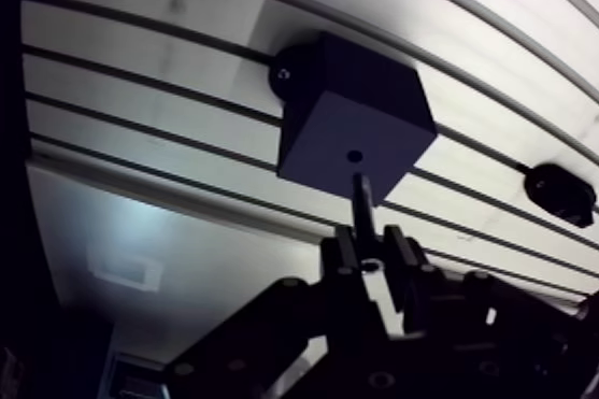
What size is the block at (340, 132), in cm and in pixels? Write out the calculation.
Physical size ~ 10.0 cm
Endpoints: (317, 189), (374, 52)
Size in pixels = sqrt((374 - 317)**2 + (189 - 52)**2) = 148 px
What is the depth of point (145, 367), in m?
0.803
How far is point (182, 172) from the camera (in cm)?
36.8
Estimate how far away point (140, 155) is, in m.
0.352
